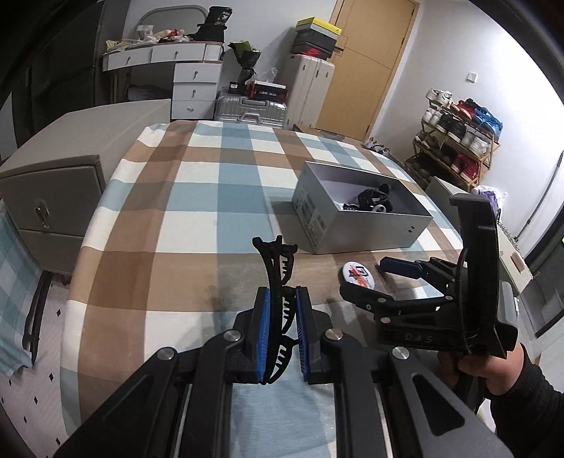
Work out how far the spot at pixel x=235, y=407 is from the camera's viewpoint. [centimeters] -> about 11.8 cm
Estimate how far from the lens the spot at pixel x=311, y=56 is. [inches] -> about 45.6 in
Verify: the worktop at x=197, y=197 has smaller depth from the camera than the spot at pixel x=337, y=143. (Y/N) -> Y
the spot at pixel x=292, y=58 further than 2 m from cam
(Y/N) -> N
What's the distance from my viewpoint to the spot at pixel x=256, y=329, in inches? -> about 3.2 in
